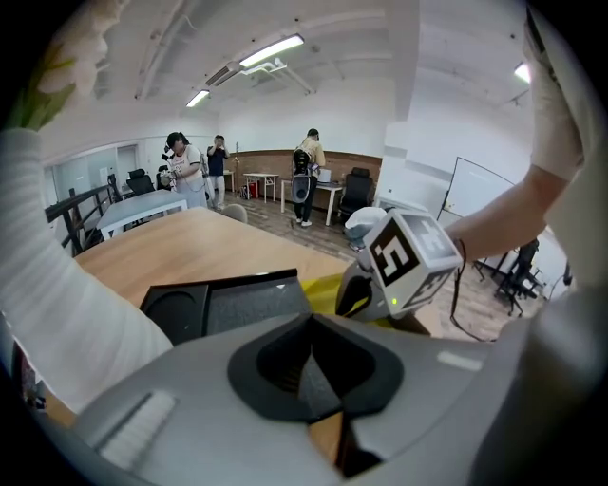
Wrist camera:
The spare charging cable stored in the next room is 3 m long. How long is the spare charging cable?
3 m

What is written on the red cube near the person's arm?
The cube isn't red; it's white or grey with black-and-white marker patterns on its faces.

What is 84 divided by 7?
12

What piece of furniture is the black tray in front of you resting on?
A wooden table

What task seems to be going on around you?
Someone seems to be using a hand-held gripper with a marker cube to handle things at a table.

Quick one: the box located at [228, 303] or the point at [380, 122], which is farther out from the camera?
the point at [380, 122]

